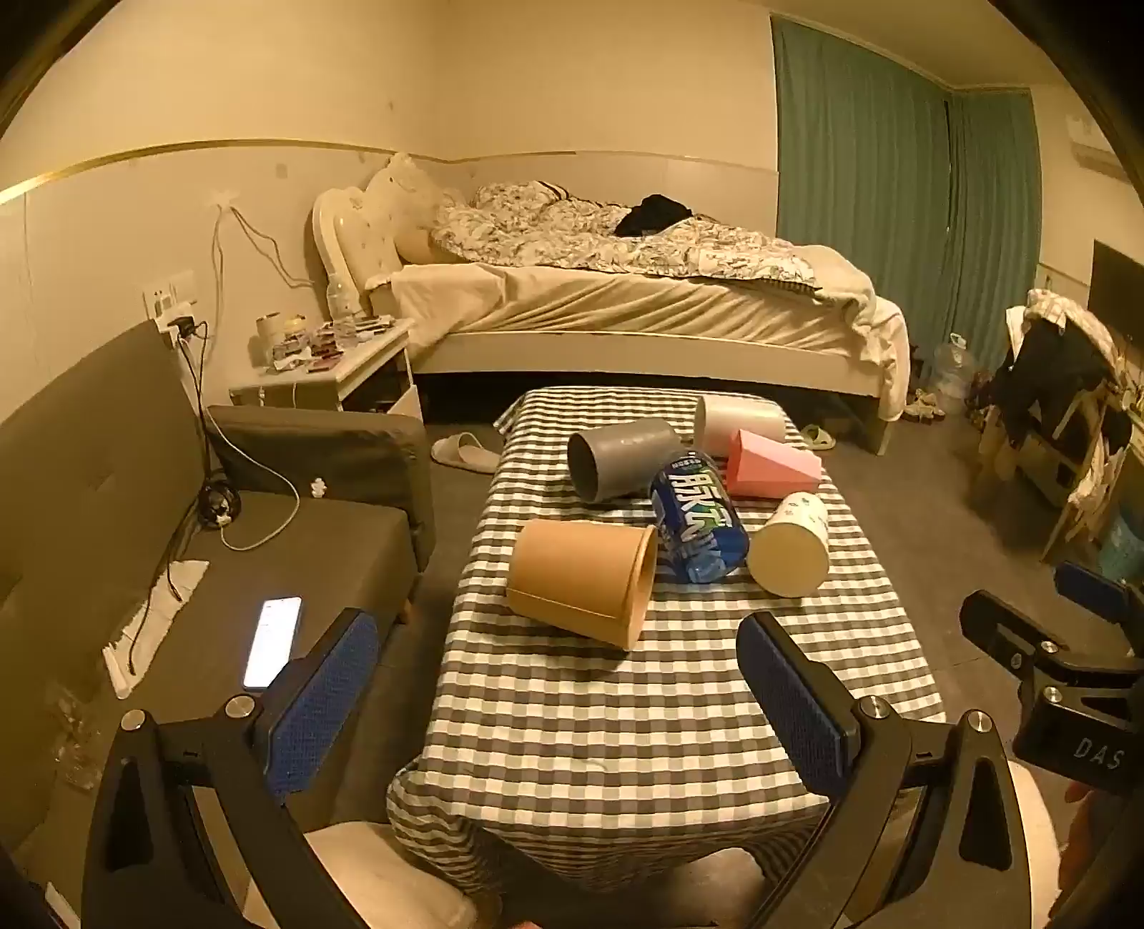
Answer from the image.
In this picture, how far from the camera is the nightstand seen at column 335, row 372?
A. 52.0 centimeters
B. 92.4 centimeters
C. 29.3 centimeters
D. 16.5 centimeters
B
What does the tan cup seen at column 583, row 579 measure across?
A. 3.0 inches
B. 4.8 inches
A
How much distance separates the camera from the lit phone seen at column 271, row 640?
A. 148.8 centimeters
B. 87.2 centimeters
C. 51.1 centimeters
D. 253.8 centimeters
C
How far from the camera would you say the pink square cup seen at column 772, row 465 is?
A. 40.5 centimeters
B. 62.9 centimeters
A
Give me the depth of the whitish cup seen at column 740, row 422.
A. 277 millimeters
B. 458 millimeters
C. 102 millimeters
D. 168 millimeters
B
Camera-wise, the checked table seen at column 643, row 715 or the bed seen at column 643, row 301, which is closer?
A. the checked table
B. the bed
A
